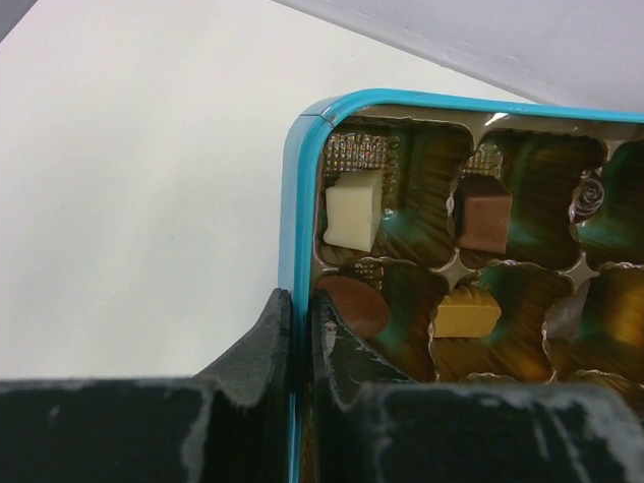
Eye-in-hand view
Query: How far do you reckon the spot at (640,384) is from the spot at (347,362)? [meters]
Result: The distance is about 0.167 m.
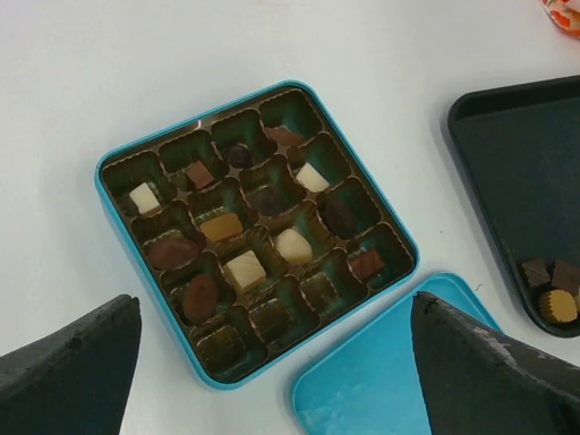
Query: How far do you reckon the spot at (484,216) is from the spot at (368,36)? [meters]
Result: The distance is about 0.214 m.
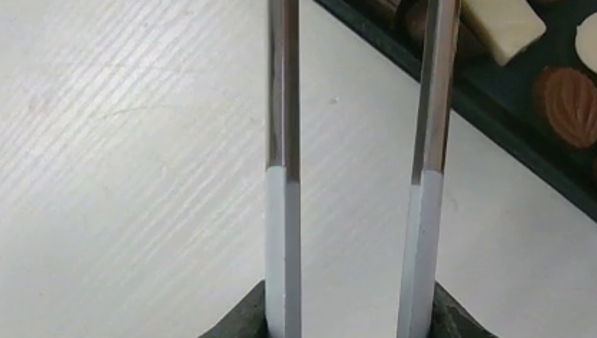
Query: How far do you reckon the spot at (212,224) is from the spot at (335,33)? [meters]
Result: The distance is about 0.093 m.
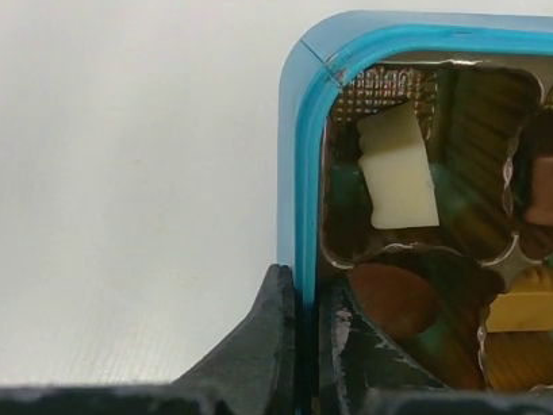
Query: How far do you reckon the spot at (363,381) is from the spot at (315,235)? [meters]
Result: The distance is about 0.041 m.
